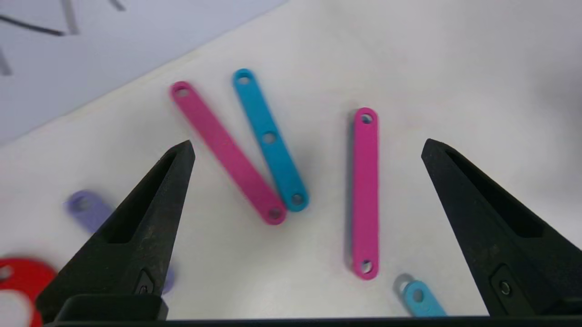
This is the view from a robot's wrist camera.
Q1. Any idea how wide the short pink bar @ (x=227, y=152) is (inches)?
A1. ~0.7 inches

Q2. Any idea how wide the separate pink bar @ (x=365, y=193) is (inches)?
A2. ~0.8 inches

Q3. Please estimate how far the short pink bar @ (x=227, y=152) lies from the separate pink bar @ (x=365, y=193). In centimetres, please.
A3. ~10.8 centimetres

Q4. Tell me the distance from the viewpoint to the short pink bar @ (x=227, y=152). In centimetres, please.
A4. ~21.4 centimetres

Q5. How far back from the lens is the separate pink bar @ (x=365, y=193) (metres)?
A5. ~0.223 metres

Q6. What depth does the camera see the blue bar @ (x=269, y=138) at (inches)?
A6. ~9.0 inches

